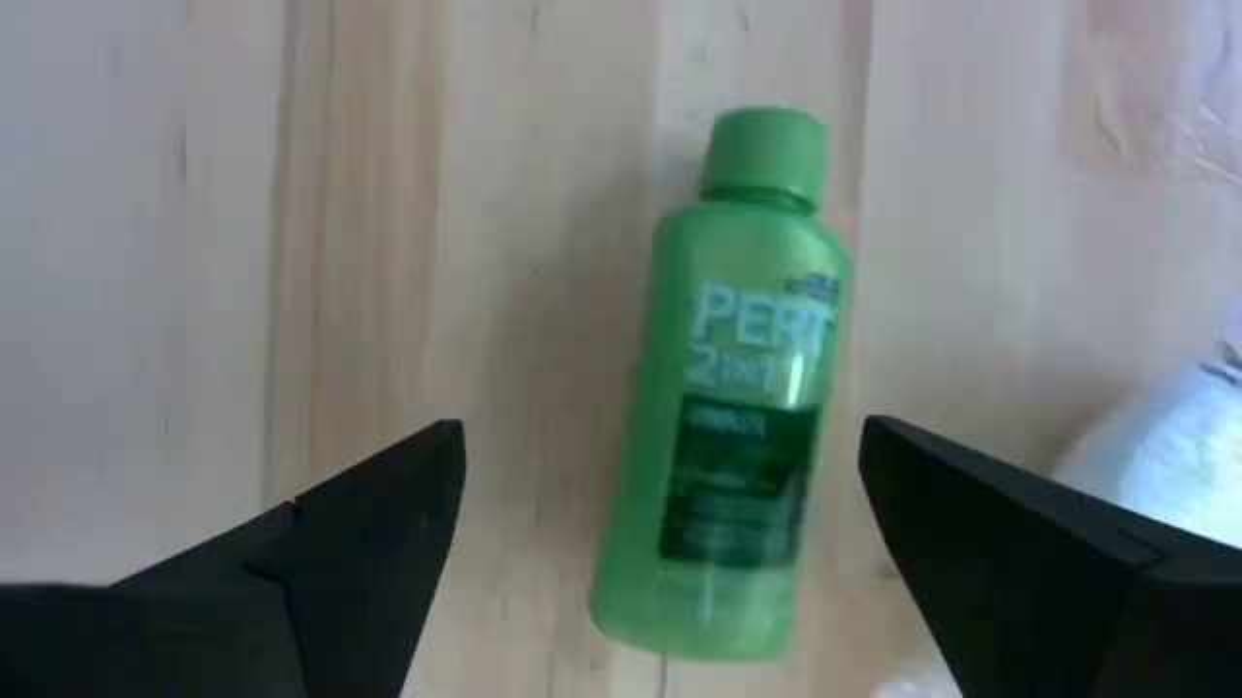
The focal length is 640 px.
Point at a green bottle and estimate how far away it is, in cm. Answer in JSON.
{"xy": [734, 380], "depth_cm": 10.6}
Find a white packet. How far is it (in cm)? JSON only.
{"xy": [1165, 437], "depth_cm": 10.7}
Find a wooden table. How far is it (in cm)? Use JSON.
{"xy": [389, 231], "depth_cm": 12.9}
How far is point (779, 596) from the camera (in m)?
0.110
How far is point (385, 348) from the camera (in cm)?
12.8
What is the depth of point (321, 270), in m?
0.128
